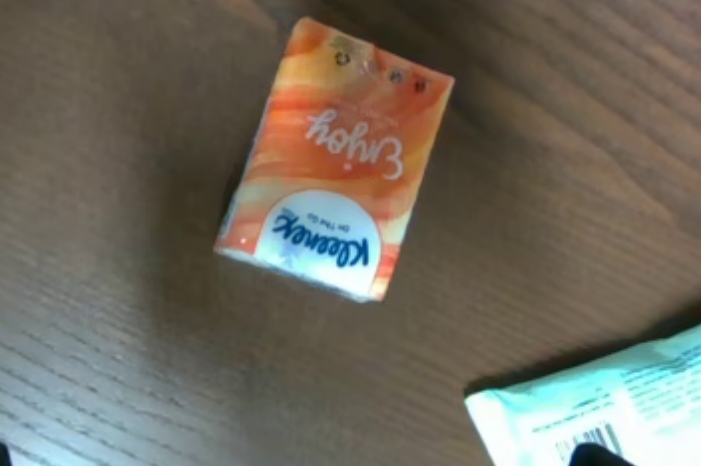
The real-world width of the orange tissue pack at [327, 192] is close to 5.1 centimetres.
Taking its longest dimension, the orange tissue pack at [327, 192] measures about 7.3 centimetres.
